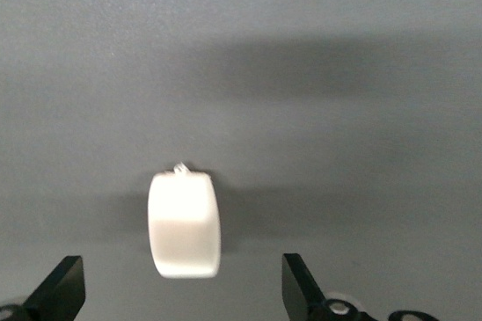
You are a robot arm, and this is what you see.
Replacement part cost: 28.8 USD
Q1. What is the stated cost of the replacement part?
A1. The stated cost of the replacement part is 28.8 USD.

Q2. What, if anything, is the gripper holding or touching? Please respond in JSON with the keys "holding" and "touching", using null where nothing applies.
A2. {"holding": null, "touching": null}

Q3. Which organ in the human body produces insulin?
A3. Insulin is produced by the pancreas.

Q4. how far forward along the tool axis is the point at pixel <184, 223> relative to the finger tips
Roughly is fine.
A4. 3 centimeters.

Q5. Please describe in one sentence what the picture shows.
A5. The picture shows a smooth white object with rounded corners and a small protrusion at one end, lying on a grey surface beyond the open black fingers of a gripper.

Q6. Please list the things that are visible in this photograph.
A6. A white object with rounded corners, a plain grey surface and the black fingers of a gripper are visible.

Q7. you need to point at the point at pixel <184, 223> - up or down in your camera picture?
A7. Up.

